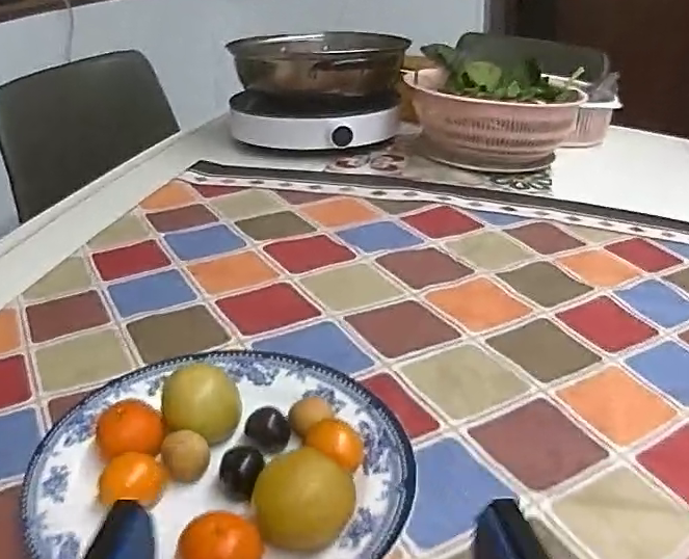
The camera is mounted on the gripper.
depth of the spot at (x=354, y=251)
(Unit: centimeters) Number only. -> 60.0
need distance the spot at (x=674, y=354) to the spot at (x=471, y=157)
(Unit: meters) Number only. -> 0.418
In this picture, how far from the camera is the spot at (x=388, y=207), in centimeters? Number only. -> 70.1
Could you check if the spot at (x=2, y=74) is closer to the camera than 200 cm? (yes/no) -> yes
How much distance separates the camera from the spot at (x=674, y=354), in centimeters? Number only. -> 45.2
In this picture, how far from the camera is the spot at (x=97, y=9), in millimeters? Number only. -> 1423
